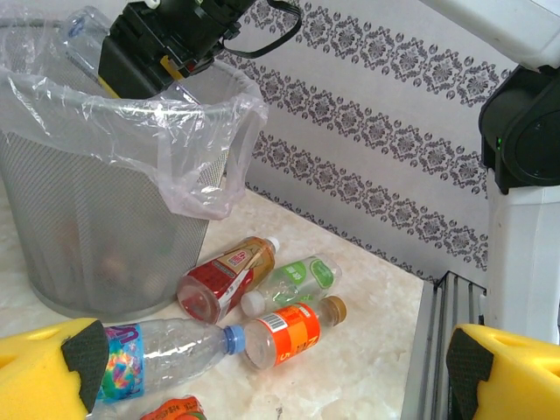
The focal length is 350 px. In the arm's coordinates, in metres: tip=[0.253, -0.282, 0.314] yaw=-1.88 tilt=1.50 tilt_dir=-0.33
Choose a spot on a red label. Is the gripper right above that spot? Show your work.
Red label: pixel (223, 276)
Where the gripper would land: below the image
Error right in the image ≈ -0.008 m
Error up in the image ≈ 0.269 m
Image right, in the arm's axes = (cos(yaw), sin(yaw)) = (cos(-1.88), sin(-1.88)) = (-0.304, -0.953)
Image up, in the arm's axes = (-sin(yaw), cos(yaw)) = (0.953, -0.304)
Move = error right × image right + error up × image up = -0.008 × (-0.304, -0.953) + 0.269 × (0.953, -0.304) = (0.259, -0.074) m
Target = tip + move = (0.253, -0.282) + (0.259, -0.074) = (0.512, -0.356) m
Length of the move = √(0.259² + (-0.074)²) = 0.269 m
Lined up (within 0.02 m)? 0.269 ≥ 0.02, so no
